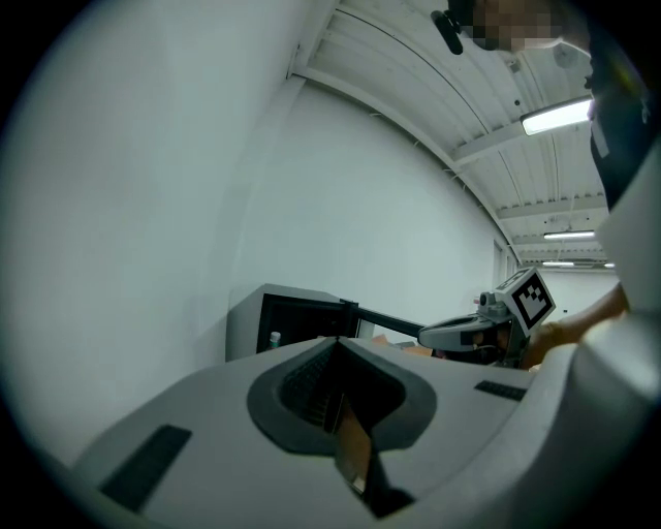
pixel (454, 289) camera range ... 1.585 metres.
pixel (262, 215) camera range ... 0.825 metres.
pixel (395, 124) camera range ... 1.231 metres.
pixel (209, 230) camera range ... 0.649 metres.
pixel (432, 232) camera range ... 1.390 metres.
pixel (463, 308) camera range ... 1.695 metres.
